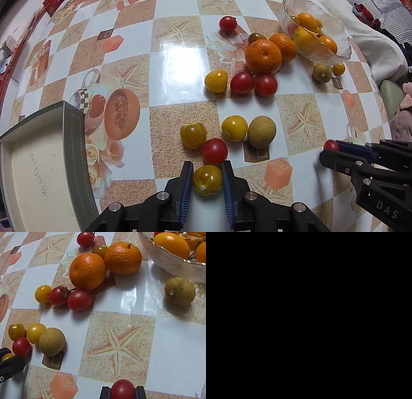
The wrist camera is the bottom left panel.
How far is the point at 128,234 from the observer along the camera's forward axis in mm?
193

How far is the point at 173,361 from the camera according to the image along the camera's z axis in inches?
4.84

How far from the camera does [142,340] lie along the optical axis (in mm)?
138

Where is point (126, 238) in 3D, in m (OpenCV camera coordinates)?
(0.026, -0.102, 0.192)

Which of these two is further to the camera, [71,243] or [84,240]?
[71,243]

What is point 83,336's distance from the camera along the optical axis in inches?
6.16

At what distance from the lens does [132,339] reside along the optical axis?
0.141m

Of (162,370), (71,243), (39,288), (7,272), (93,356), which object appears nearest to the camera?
(162,370)

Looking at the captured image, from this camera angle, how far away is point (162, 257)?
0.121 metres

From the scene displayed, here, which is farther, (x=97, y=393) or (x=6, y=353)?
(x=6, y=353)

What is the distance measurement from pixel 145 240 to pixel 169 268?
1.25 inches

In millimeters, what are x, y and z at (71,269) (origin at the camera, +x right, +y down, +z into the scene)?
(-31, -47, 157)

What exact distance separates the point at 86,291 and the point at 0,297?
16.6 centimetres

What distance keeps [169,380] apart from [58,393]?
10.6 cm

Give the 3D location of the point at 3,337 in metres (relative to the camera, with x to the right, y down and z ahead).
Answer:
(-0.138, 0.022, 0.194)

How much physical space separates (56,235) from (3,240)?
205mm

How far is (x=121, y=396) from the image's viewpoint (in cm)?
9.7

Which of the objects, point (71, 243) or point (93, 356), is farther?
point (71, 243)

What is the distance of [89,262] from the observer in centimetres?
14.7

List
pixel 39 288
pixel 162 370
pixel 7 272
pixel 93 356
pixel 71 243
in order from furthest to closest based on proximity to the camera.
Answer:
pixel 7 272 → pixel 71 243 → pixel 39 288 → pixel 93 356 → pixel 162 370

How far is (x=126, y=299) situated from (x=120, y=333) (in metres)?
0.035

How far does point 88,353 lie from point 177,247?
129 millimetres

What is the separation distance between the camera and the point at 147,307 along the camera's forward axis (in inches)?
5.84
